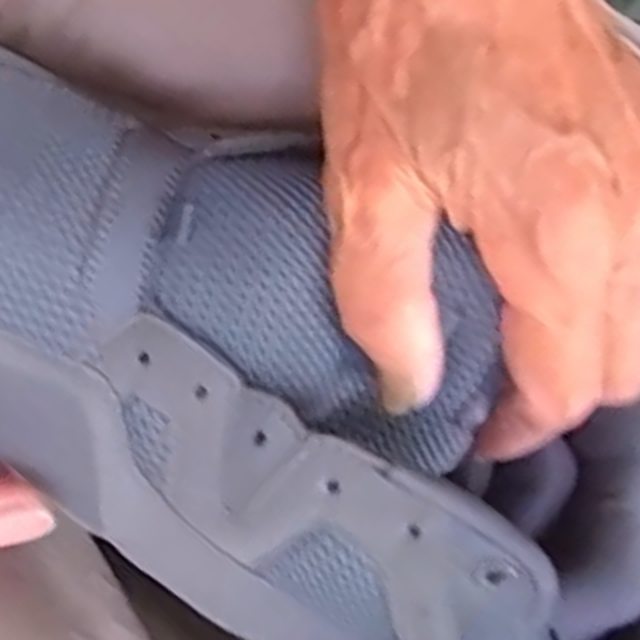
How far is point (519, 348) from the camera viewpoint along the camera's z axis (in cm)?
23.4

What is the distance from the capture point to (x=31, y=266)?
0.214 metres

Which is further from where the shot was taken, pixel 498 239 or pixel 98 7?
pixel 98 7

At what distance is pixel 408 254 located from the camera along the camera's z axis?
0.221m

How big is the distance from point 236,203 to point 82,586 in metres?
0.132

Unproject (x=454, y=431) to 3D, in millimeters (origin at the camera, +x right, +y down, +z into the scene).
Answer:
(33, 27, 253)

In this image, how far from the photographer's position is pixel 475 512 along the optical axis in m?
0.223

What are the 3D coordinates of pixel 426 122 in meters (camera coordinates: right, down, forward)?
(0.022, -0.042, 0.205)

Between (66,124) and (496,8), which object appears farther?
(66,124)

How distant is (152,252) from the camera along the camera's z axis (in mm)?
222

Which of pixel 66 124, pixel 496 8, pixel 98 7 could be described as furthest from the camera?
pixel 98 7

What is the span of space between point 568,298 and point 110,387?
4.16 inches

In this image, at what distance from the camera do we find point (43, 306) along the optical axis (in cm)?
21.6

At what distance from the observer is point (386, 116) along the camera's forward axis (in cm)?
20.7

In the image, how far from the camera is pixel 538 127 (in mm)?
206

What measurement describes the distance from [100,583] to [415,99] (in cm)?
17.4

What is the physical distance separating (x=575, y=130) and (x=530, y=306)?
4.0 cm

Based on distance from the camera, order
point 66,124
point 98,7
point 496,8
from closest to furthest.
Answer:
point 496,8 < point 66,124 < point 98,7

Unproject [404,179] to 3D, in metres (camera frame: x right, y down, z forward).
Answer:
(0.018, -0.031, 0.211)

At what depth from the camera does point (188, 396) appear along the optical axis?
0.736 feet

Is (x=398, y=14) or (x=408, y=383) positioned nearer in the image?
(x=398, y=14)

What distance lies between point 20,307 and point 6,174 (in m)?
0.031

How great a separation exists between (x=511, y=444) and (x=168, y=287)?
0.098 m
